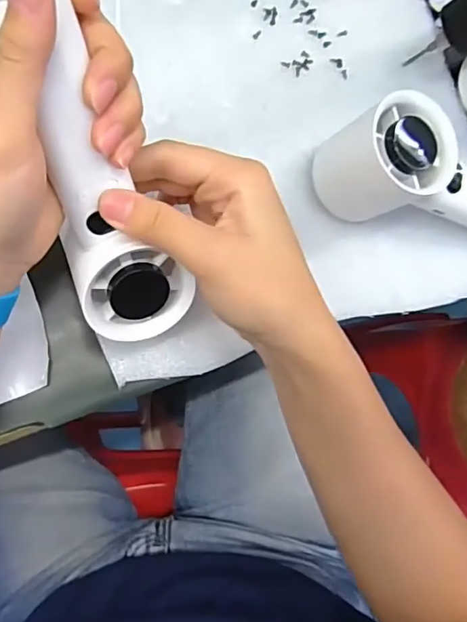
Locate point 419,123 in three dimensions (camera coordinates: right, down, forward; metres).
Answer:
(0.098, -0.100, 0.309)

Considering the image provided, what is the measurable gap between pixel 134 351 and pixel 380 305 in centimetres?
15.7

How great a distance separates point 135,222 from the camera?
0.225 meters

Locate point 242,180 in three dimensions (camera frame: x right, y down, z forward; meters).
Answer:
(0.003, -0.057, 0.242)

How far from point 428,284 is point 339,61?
156mm

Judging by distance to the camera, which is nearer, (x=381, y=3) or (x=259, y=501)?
(x=381, y=3)

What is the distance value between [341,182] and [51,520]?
1.176ft

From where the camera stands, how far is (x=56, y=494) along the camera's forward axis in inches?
18.01

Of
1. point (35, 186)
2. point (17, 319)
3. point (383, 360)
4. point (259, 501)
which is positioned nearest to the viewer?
point (35, 186)

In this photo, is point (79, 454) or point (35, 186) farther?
point (79, 454)

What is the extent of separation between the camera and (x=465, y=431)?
724 millimetres

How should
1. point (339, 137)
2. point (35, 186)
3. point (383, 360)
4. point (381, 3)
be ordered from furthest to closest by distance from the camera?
point (383, 360) → point (381, 3) → point (339, 137) → point (35, 186)

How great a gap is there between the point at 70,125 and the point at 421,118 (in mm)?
196

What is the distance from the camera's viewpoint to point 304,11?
36.4 centimetres

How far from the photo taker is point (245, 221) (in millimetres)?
238

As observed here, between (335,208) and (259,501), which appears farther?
(259,501)

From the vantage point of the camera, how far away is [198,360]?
31.5cm

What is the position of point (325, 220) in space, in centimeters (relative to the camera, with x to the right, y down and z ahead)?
(5.4, -5.5, 34.3)

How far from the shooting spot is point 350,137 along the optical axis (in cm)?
33.4

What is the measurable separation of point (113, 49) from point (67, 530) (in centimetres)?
39.4

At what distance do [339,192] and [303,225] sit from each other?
28 millimetres

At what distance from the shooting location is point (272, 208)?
246mm

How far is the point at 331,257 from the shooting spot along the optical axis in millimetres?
344
